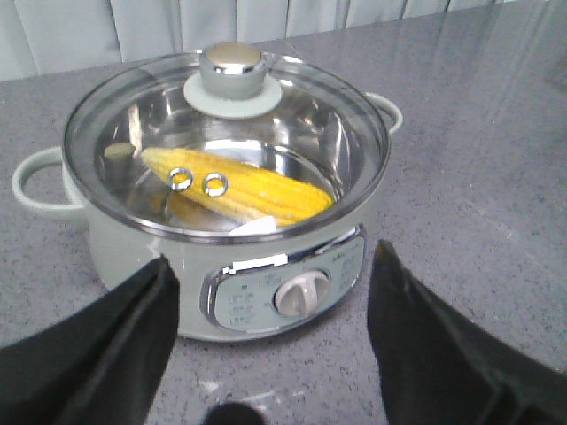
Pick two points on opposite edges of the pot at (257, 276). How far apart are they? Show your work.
Actual size ~ 25.6 cm
Edge pixels: (122, 72), (348, 290)
Size in the image = sqrt((348 - 122)**2 + (290 - 72)**2) = 314 px
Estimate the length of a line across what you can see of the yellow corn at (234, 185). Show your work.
Actual size ~ 4.7 cm
Edge pixels: (226, 215), (241, 162)
Size in the image = sqrt((241 - 226)**2 + (215 - 162)**2) = 55 px
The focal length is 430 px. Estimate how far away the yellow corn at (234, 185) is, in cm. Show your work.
Distance from the camera = focal length * actual size / size in the image = 430 * 4.7 / 55 = 36.7 cm
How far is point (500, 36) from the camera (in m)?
0.829
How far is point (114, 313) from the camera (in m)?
0.083
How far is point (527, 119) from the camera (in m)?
0.613
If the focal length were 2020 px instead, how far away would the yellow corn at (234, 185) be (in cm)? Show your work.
Distance from the camera = focal length * actual size / size in the image = 2020 * 4.7 / 55 = 172.6 cm
